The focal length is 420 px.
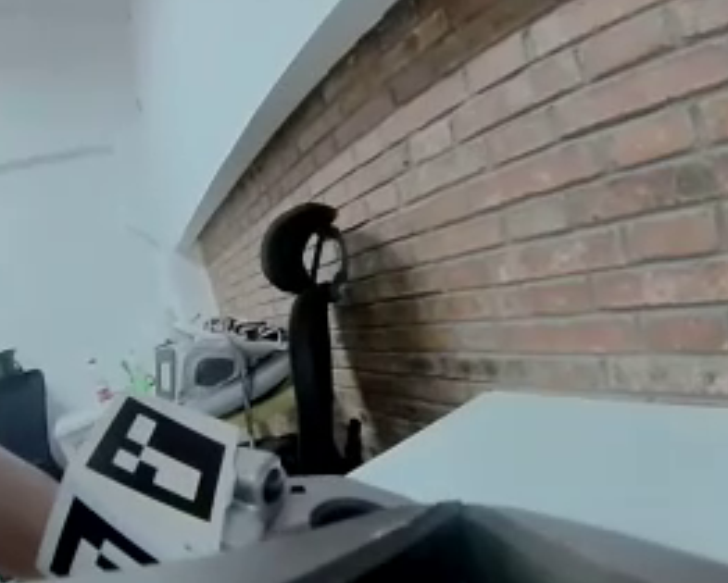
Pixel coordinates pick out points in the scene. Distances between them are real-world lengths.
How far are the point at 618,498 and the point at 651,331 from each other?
21.6cm

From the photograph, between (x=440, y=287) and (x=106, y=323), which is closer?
(x=440, y=287)

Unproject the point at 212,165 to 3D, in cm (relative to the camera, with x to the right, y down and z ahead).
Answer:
(-46.6, -37.6, 128.4)

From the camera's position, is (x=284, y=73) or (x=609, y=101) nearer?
(x=609, y=101)

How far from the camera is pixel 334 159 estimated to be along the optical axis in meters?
0.955

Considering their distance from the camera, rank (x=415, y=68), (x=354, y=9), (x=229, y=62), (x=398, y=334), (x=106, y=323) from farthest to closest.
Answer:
(x=106, y=323), (x=229, y=62), (x=398, y=334), (x=415, y=68), (x=354, y=9)

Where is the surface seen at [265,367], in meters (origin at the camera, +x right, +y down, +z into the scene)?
(-0.280, 0.211, 1.204)

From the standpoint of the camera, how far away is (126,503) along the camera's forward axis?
146mm

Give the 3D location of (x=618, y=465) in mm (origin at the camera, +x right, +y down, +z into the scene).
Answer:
(257, 186, 364)

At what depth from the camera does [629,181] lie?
41.2 centimetres

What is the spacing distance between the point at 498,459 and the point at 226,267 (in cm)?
174.9

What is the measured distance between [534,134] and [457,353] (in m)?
0.410

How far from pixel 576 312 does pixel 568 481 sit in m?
0.234

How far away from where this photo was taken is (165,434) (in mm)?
181

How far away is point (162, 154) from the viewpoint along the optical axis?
6.511 ft

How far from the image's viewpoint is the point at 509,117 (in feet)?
1.760

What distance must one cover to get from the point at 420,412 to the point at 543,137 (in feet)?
2.069

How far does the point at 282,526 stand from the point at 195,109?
56.56 inches

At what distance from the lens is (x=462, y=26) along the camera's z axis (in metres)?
0.563

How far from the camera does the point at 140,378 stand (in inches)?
81.91

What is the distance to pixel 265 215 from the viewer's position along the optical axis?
1408mm

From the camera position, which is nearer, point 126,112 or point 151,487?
point 151,487

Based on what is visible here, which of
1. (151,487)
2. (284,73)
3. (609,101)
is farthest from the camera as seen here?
(284,73)
